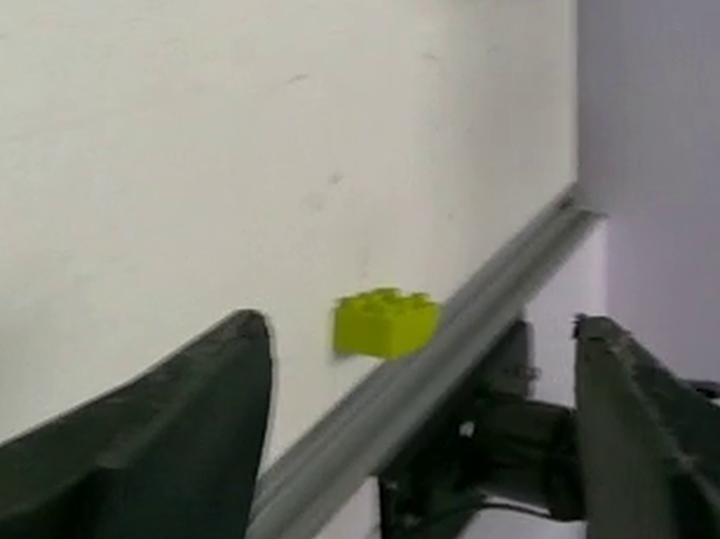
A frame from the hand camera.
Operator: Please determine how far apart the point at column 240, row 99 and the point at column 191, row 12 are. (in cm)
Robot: About 4.0 centimetres.
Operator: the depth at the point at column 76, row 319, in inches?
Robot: Depth: 11.7 inches.
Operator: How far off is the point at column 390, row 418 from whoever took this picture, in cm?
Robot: 48.6 centimetres or so.
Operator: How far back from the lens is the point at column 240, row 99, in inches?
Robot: 13.7 inches, roughly.
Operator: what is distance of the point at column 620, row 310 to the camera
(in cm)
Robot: I'd say 80.5 centimetres.
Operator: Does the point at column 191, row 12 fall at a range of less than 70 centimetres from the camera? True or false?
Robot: True
